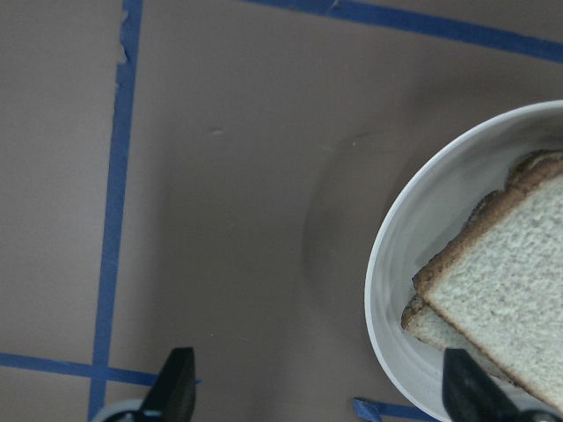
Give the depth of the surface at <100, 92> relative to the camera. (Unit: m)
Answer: Maybe 0.214 m.
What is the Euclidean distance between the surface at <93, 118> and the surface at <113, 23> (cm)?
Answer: roughly 4.9 cm
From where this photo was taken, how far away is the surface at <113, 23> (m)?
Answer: Approximately 0.206 m.
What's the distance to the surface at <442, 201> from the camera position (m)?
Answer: Close to 0.236 m.
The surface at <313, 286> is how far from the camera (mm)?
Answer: Close to 248 mm.
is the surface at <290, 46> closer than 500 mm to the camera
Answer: yep
